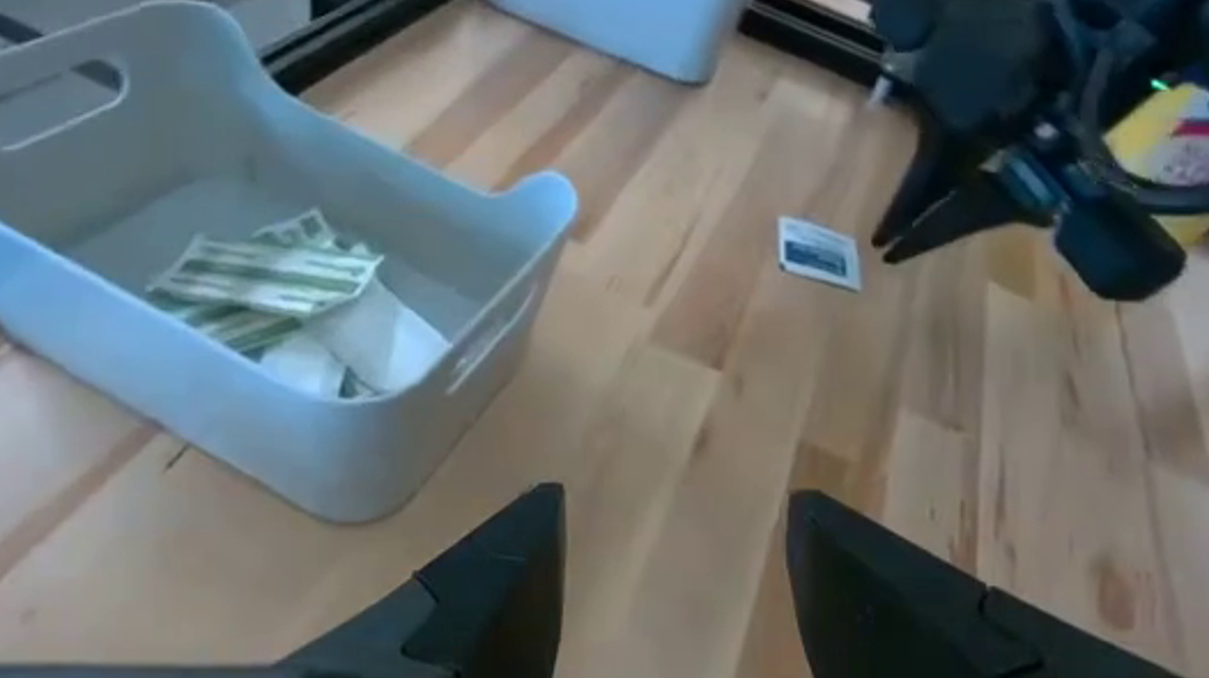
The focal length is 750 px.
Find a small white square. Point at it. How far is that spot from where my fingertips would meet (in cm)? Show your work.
Where the fingertips would meet: pixel (692, 530), depth: about 11.0 cm
Small white square: pixel (814, 251), depth: about 43.8 cm
Forward = object depth - fingertip depth = 43.8 - 11.0 = 32.8 cm
Right of the fingertips: about 10.3 cm
Down from the fingertips: about -10.6 cm
Distance = sqrt(forward^2 + right^2 + down^2) = sqrt(32.8^2 + 10.3^2 + (-10.6)^2) = 36.0 cm
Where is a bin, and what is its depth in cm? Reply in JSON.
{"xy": [63, 210], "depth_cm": 29.3}
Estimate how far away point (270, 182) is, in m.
0.346
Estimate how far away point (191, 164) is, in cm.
33.6
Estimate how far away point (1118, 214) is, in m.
0.298
